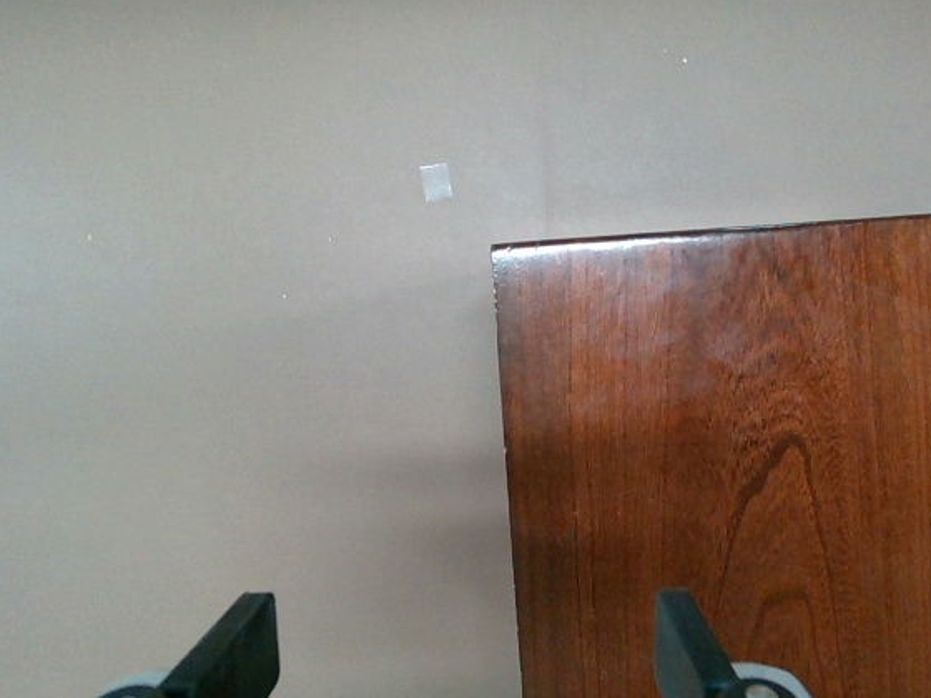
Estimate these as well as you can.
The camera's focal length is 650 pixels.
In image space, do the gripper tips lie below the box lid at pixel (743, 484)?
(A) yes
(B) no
A
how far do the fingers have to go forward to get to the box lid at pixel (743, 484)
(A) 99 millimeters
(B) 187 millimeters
B
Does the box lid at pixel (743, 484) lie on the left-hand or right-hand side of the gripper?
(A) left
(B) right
B
